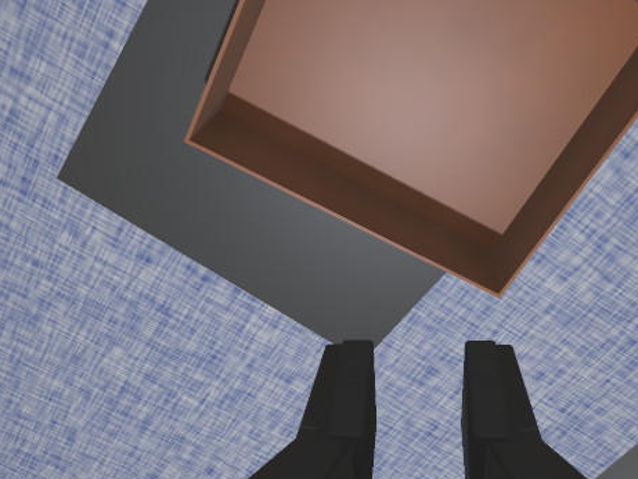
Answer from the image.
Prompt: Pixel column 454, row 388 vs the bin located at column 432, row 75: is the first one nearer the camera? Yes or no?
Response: No.

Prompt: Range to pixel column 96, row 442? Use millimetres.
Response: Around 614 mm.

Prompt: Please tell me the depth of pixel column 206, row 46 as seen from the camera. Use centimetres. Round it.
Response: Around 41 cm.

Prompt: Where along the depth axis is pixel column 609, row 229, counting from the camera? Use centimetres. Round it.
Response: Around 42 cm.

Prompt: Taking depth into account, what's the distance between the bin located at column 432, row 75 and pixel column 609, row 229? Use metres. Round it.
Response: Around 0.17 m.

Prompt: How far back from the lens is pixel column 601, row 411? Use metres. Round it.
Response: Around 0.50 m.

